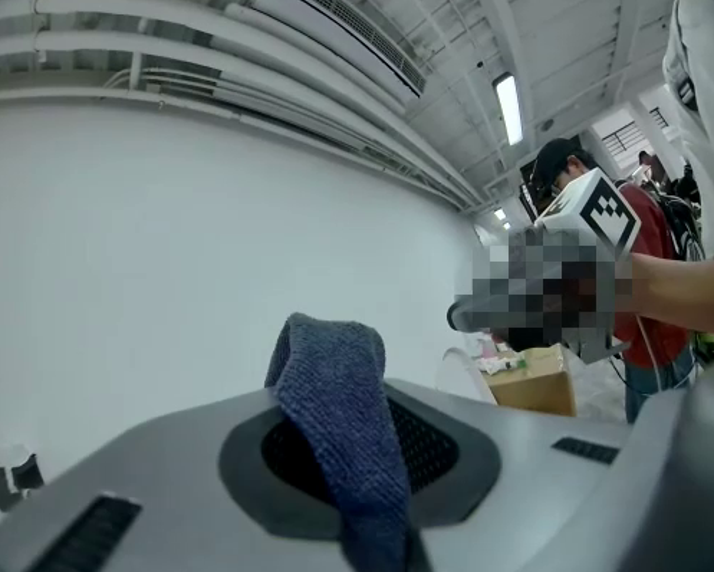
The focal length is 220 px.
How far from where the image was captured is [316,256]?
1083 millimetres

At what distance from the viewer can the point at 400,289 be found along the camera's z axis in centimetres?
148.8

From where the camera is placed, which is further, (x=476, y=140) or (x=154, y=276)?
(x=476, y=140)

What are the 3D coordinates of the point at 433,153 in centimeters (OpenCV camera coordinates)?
(75.5, -129.9, 184.9)

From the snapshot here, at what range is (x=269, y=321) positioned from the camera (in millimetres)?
803

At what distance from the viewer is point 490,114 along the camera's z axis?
177.2 cm

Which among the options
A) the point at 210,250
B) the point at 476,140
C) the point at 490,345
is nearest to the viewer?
the point at 210,250

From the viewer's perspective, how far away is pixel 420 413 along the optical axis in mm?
76

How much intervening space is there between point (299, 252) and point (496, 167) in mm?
3606

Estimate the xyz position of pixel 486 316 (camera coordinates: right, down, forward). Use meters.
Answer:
(0.109, 0.027, 0.167)

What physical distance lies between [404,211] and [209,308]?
187.0cm

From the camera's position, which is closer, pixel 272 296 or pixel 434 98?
pixel 272 296

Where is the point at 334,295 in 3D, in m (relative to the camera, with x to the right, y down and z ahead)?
(-0.114, 0.047, 1.071)

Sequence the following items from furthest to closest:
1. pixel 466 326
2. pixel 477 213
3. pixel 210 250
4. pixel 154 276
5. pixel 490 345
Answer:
1. pixel 477 213
2. pixel 490 345
3. pixel 210 250
4. pixel 154 276
5. pixel 466 326

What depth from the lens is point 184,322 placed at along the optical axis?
59.2 centimetres

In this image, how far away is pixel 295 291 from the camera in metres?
0.931

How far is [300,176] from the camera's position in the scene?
1.210 m

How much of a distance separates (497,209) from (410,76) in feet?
13.416

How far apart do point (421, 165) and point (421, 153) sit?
0.460ft

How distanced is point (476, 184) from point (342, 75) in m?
3.180

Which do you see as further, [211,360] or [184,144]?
[184,144]

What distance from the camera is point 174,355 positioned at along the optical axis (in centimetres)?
53.9

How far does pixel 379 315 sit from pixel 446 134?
7.325 feet
